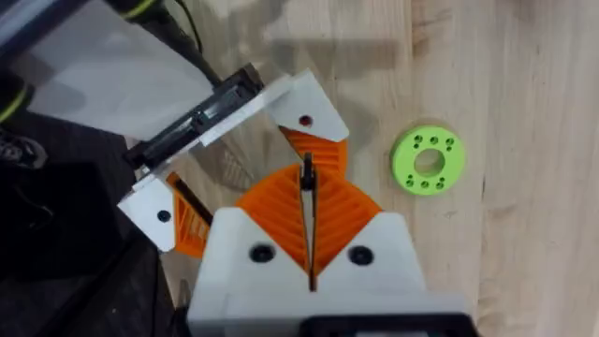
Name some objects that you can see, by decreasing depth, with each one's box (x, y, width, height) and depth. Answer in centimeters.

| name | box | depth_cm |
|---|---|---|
| green ring | [391, 125, 74, 71] | 41.1 |
| green ring | [0, 84, 28, 39] | 12.5 |

